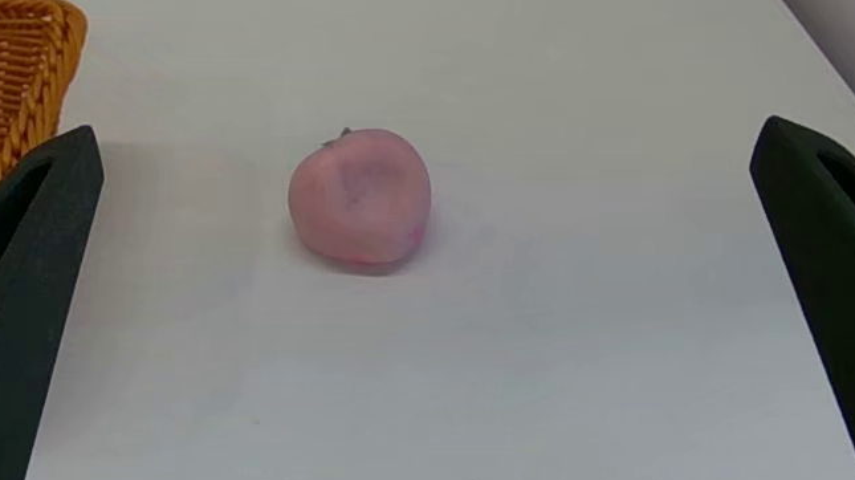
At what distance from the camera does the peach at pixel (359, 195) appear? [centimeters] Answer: 35.3
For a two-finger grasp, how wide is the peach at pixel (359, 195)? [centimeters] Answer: 6.0
